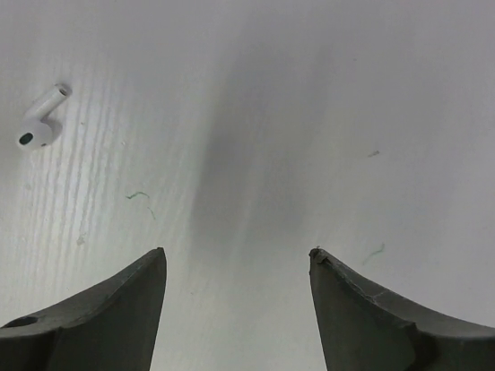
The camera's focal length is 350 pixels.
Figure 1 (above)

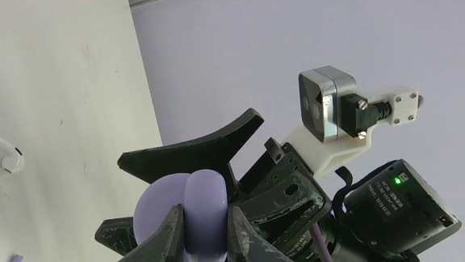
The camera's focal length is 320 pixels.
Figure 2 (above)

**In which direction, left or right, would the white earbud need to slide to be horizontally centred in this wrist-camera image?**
right

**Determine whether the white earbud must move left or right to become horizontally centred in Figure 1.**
right

